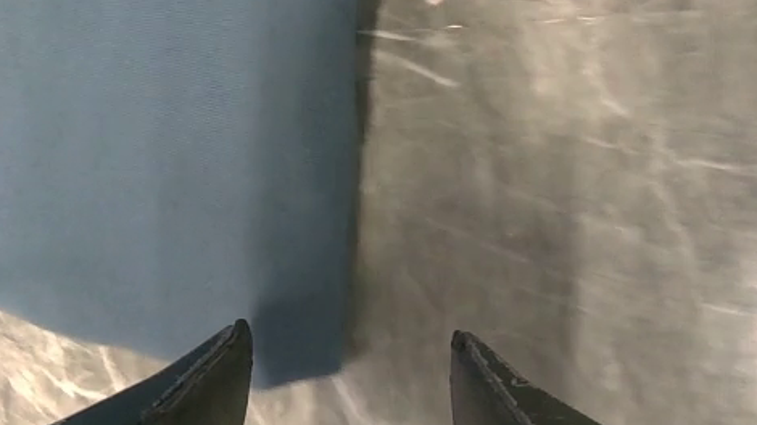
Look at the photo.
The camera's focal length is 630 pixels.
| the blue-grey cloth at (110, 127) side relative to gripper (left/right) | left |
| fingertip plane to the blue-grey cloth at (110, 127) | 3.1 inches |
